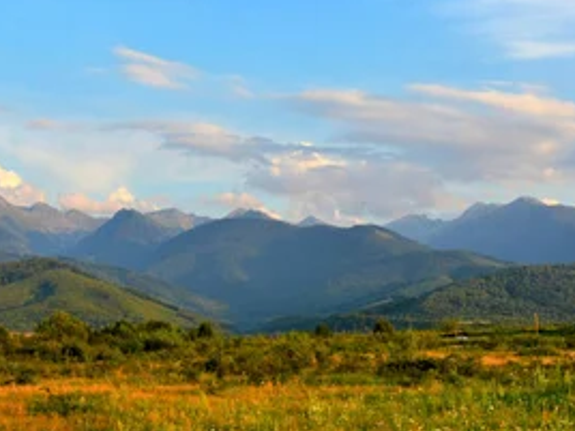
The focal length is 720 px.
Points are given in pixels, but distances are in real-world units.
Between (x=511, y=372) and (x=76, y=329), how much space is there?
41.9 metres

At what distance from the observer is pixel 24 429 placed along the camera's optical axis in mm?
19518

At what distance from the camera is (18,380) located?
126ft

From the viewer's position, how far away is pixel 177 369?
42651mm

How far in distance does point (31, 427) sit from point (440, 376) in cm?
2023

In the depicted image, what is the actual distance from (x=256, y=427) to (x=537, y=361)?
31159 millimetres

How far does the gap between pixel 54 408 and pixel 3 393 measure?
700cm

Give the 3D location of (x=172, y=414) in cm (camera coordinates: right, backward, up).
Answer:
(-351, -2175, -615)

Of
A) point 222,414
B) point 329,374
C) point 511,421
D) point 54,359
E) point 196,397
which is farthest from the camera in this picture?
point 54,359

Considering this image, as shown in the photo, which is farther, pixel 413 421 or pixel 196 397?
pixel 196 397

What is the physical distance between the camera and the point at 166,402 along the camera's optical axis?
1005 inches

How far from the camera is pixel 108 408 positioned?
78.1ft

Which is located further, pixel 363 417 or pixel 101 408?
pixel 101 408

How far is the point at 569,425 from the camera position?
48.6 ft

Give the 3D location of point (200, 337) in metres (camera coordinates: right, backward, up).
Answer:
(-9.03, -74.36, -12.90)

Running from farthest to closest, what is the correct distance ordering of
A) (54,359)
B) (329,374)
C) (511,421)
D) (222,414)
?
(54,359) > (329,374) > (222,414) > (511,421)

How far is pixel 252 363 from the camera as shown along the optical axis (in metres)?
40.2

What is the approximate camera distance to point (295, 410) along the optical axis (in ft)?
71.9

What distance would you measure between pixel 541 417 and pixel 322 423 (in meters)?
5.52

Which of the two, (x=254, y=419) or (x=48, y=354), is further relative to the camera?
(x=48, y=354)

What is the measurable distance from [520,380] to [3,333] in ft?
164

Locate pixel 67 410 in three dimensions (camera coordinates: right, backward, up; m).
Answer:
(-7.37, -23.94, -6.60)

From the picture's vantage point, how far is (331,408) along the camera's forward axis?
71.8ft
